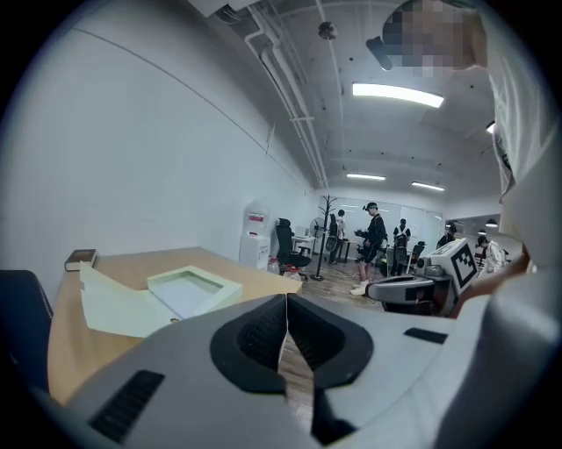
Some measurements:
<question>How far is the point at column 325, row 259 from where the picture was taken?</question>
<answer>Maybe 14.2 feet.</answer>
<question>For this image, is the point at column 248, row 174 less than 10 feet away from the camera?</question>
<answer>Yes</answer>
<question>Is the point at column 297, row 202 more remote from the camera than the point at column 330, row 291?</question>
<answer>Yes</answer>
<question>Assess if the point at column 248, row 155 is at a larger distance from the camera than the point at column 241, row 291.</question>
<answer>Yes</answer>
<question>What's the camera depth reading for the point at column 349, row 222?</question>
<answer>About 14.9 feet.</answer>
